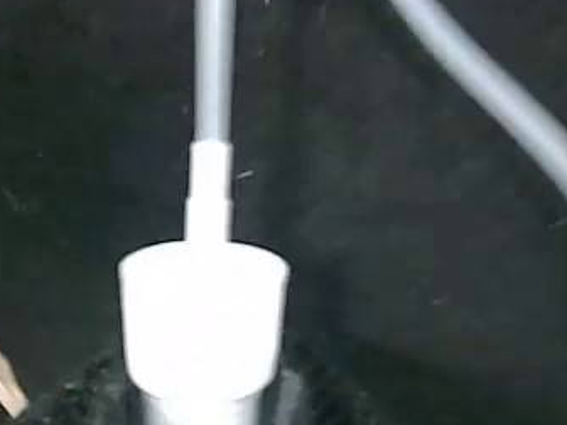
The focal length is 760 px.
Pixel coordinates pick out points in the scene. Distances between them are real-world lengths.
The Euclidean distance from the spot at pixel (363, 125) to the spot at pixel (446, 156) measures 0.014 meters.
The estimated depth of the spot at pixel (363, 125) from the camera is 0.124 meters.
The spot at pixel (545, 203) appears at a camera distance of 0.125 meters.
